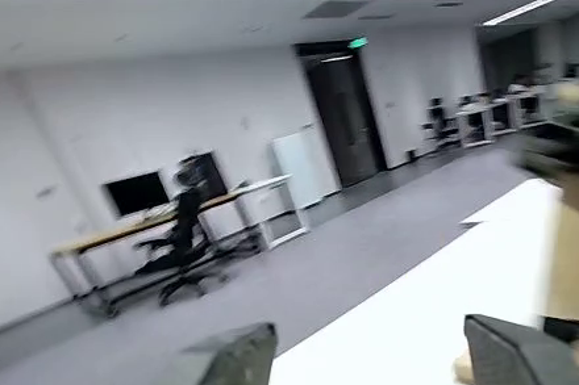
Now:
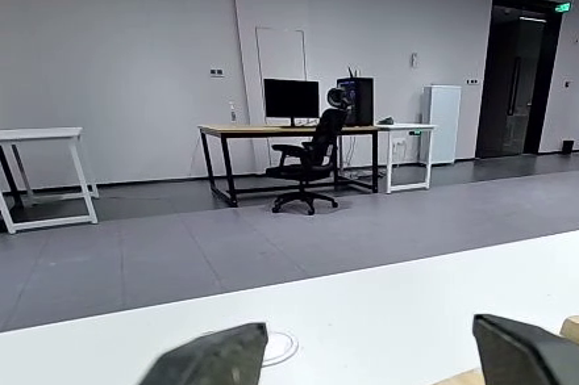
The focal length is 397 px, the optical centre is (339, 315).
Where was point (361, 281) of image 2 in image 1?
out of view
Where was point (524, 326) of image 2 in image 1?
on the gripper
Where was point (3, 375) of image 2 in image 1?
out of view
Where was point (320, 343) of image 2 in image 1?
out of view
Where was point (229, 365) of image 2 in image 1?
on the gripper
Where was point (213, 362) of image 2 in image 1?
on the gripper
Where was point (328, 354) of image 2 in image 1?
out of view
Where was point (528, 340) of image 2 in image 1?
on the gripper
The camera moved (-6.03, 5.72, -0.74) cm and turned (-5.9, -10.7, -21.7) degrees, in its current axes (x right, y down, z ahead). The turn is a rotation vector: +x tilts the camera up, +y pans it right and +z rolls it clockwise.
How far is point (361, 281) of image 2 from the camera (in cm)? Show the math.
Match in image 1: out of view, so can't triangulate
Depth ≈ 47.6 cm
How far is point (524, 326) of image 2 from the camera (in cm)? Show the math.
Match in image 1: it moves with the camera, so can't triangulate
Depth ≈ 8.2 cm
